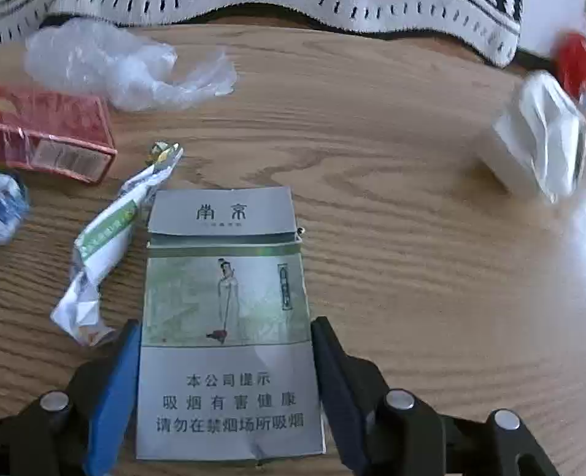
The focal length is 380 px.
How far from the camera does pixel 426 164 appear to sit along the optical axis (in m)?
0.202

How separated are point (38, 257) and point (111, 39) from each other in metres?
0.154

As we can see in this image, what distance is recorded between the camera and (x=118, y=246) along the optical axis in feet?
0.432

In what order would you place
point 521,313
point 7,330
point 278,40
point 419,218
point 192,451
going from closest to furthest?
1. point 192,451
2. point 7,330
3. point 521,313
4. point 419,218
5. point 278,40

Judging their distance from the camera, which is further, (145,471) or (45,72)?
(45,72)

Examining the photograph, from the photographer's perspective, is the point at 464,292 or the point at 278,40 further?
the point at 278,40

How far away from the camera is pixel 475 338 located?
0.453 feet

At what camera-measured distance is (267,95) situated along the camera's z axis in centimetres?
22.8

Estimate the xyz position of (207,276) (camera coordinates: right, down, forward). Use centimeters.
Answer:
(-2.9, 1.3, 12.4)

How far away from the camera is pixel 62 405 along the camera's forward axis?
0.066 meters

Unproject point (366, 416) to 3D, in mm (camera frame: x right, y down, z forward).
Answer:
(18, 39, 77)

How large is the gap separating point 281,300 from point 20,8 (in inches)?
36.61

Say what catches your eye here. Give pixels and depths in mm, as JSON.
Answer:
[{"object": "round wooden bench", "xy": [410, 216], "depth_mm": 175}, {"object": "flattened grey-green cigarette pack", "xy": [226, 321], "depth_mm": 116}]

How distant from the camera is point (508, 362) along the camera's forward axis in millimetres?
132

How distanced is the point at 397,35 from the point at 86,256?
33.25 inches

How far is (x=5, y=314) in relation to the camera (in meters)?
0.118

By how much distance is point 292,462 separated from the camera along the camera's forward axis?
10.4 centimetres

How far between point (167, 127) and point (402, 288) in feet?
0.493
